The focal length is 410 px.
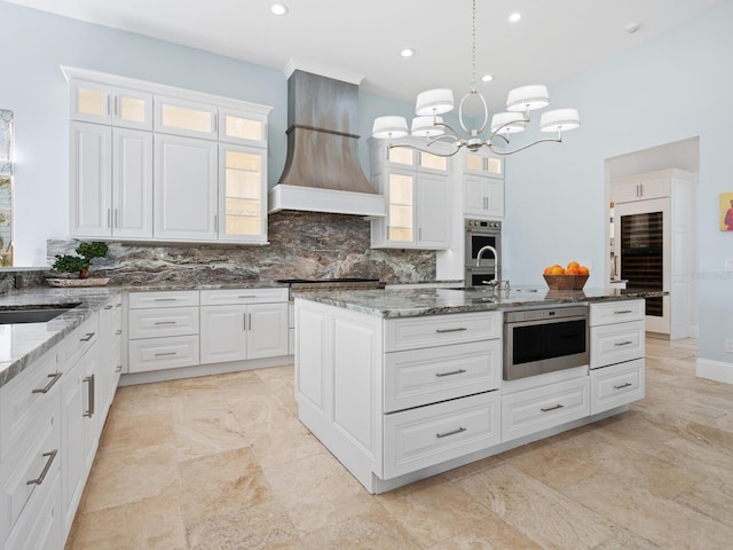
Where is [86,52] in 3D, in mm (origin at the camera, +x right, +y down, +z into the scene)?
(-2574, -2047, 3736)

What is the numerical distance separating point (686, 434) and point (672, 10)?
3.59m

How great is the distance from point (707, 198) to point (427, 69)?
10.1 feet

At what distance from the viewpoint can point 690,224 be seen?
5789 millimetres

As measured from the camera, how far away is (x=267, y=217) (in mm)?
4434

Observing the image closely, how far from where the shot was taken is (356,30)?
3.85 m

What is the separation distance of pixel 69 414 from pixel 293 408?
1.66m

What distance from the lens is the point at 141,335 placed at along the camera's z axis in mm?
3500

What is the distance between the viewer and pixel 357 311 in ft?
6.31

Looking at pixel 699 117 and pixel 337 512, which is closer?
pixel 337 512

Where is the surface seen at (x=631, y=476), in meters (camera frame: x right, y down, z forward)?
(1.30, 0.99, 2.00)

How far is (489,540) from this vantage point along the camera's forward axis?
1542mm

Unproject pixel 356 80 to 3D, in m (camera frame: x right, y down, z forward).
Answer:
(-0.11, -2.29, 4.80)

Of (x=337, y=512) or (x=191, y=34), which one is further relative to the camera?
(x=191, y=34)

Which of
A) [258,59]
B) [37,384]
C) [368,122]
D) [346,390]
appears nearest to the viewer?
[37,384]

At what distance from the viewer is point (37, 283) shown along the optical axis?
3.40 metres

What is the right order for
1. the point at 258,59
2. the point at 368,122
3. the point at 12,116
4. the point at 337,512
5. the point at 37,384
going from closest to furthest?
1. the point at 37,384
2. the point at 337,512
3. the point at 12,116
4. the point at 258,59
5. the point at 368,122

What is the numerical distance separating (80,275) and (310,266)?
223cm

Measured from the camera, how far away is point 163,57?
4.05 meters

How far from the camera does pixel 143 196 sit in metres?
3.64

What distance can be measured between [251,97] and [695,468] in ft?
15.8

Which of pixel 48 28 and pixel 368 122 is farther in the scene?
pixel 368 122

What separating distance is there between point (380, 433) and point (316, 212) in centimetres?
348
